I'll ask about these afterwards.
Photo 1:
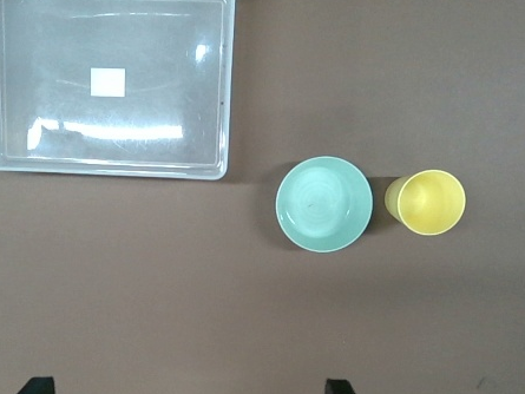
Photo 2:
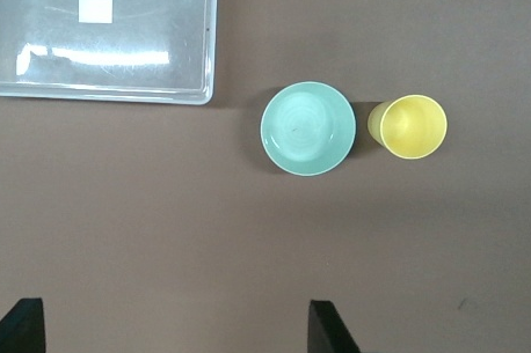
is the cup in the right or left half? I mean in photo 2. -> right
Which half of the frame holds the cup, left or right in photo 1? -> right
